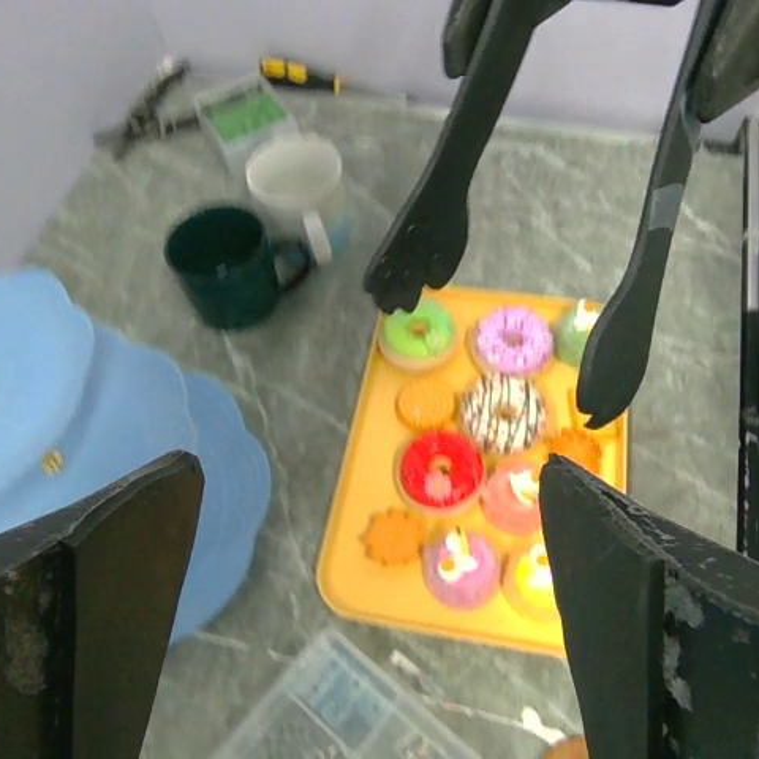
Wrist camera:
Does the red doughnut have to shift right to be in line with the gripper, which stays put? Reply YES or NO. NO.
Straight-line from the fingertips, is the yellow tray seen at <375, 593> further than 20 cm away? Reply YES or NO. YES.
